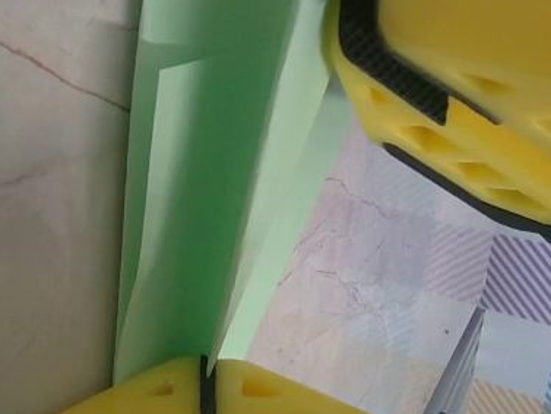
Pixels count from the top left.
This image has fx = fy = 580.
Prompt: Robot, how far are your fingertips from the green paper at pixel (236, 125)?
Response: Close to 45 millimeters.

